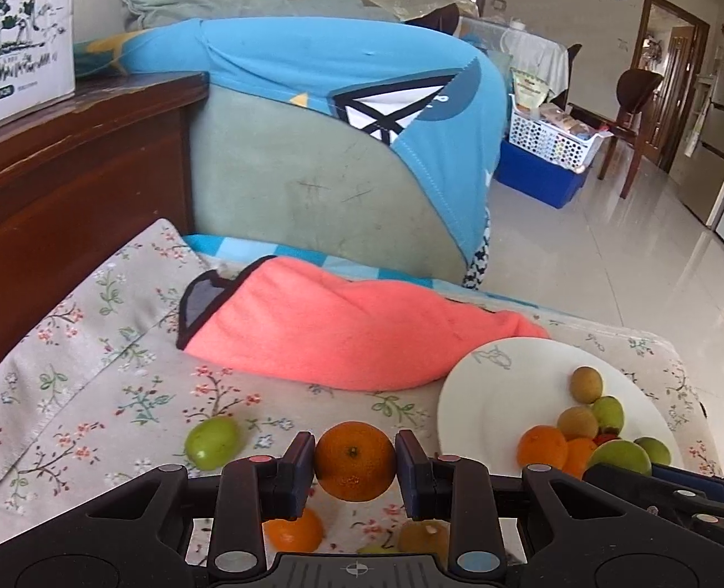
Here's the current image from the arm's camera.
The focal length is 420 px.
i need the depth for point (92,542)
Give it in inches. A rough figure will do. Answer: About 2 inches
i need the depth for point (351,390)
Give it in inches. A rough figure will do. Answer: About 11 inches
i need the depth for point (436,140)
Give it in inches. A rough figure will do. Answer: About 14 inches
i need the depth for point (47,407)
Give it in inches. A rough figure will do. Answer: About 9 inches
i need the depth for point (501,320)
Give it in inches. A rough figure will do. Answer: About 14 inches
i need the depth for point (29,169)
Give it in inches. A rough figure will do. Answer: About 8 inches
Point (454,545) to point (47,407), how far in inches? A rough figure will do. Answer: About 12 inches
